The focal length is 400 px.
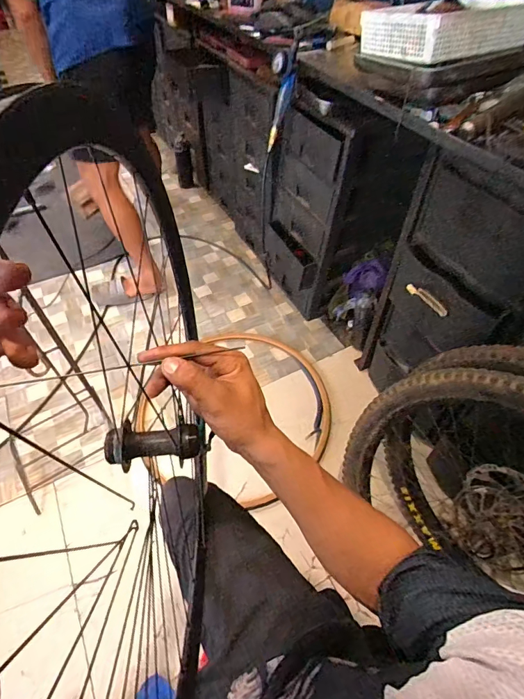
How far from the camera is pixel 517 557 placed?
0.864 metres

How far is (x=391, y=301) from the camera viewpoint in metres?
1.193

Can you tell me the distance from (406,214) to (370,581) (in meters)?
0.886

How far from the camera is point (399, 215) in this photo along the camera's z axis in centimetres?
106.7

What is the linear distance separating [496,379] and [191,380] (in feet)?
2.074

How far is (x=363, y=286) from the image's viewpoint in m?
1.376

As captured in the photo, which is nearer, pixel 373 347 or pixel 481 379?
pixel 481 379

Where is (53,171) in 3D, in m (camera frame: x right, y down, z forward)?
(-1.182, -1.012, 2.189)

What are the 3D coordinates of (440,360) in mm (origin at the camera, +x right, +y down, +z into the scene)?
(408, 22, 921)

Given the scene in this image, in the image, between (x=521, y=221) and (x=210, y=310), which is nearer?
(x=521, y=221)

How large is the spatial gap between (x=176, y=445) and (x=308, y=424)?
0.984 m

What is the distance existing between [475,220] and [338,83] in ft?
1.814

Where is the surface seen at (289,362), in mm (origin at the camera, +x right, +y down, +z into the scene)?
(103, 45, 1507)

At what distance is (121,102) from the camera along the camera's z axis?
4.340 feet

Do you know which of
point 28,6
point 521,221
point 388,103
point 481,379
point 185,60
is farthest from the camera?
point 185,60

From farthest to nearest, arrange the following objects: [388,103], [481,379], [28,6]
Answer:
[28,6], [388,103], [481,379]

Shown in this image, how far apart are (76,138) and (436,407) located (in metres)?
1.374

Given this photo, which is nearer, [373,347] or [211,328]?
[373,347]

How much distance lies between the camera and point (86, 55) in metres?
1.166

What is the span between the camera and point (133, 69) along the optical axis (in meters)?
1.286

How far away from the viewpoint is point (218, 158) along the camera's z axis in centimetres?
190.4

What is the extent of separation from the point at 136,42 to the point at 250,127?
0.473 m

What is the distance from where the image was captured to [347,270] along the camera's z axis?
139.9cm
